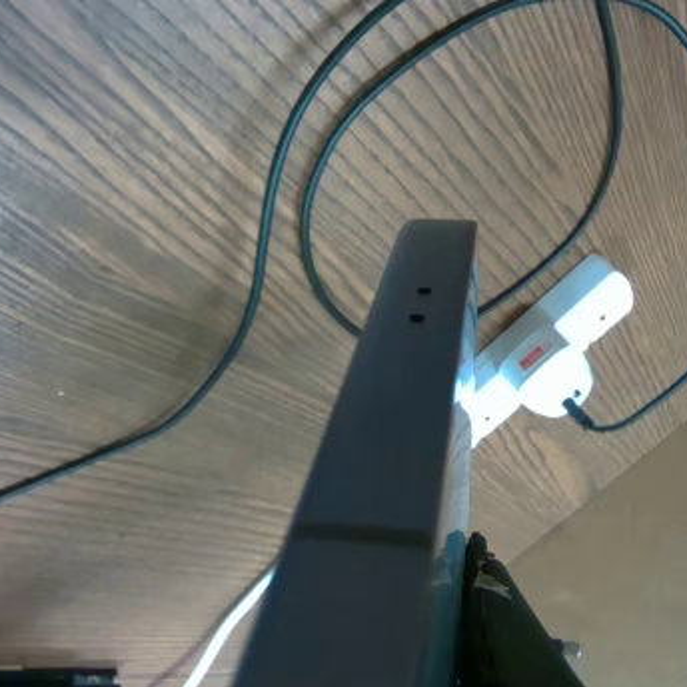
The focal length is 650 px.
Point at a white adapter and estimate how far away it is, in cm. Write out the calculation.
Location: (532, 370)
Edges: (516, 323), (584, 399)
Size in pixels = sqrt((584 - 516)^2 + (399 - 323)^2) = 102 px
Physical size: about 6.9 cm
Distance from the camera = focal length * physical size / size in pixels = 650 * 6.9 / 102 = 44.0 cm
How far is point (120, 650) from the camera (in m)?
0.50
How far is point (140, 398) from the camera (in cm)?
33.6
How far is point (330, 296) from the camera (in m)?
0.35
